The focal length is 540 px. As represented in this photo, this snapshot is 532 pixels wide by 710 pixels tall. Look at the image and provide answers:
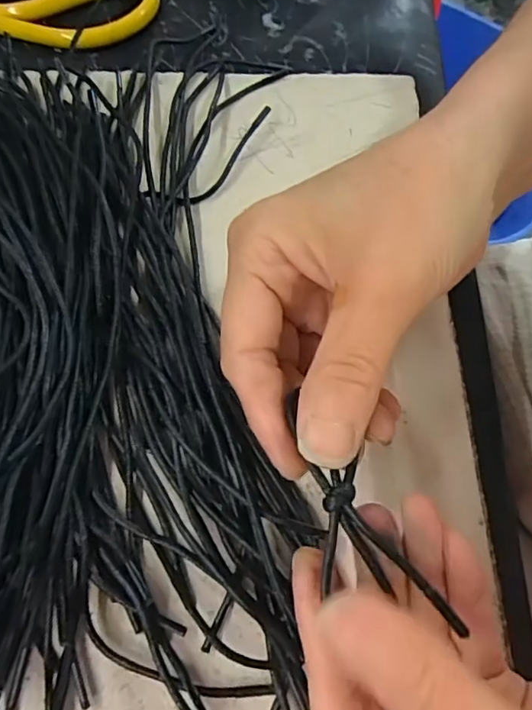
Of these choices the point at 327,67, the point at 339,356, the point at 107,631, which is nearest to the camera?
the point at 339,356

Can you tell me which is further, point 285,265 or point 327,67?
point 327,67

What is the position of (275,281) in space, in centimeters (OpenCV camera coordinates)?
(0.3, -2.3, 16.6)

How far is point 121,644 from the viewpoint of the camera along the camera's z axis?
0.200 m

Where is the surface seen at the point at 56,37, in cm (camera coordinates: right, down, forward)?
(-12.8, -19.6, 33.2)

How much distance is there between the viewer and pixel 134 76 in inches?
11.53

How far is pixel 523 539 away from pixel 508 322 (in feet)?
0.446

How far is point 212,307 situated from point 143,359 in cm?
4.0

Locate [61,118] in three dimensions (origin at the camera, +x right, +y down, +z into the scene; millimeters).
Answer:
(-105, -123, 281)

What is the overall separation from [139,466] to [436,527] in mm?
115

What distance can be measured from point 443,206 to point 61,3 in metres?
0.318

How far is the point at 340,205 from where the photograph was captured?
0.526ft

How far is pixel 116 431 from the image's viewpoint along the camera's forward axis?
0.725 feet

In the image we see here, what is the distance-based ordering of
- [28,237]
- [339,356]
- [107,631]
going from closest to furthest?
1. [339,356]
2. [107,631]
3. [28,237]

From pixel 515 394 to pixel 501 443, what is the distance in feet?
0.113

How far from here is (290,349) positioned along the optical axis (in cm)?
18.7

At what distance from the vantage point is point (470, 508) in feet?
0.702

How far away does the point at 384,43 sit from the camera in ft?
1.092

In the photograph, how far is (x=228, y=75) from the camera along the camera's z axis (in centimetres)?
29.7

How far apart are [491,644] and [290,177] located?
0.216 m

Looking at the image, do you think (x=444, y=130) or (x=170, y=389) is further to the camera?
(x=170, y=389)

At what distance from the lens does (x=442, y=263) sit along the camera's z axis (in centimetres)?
15.5
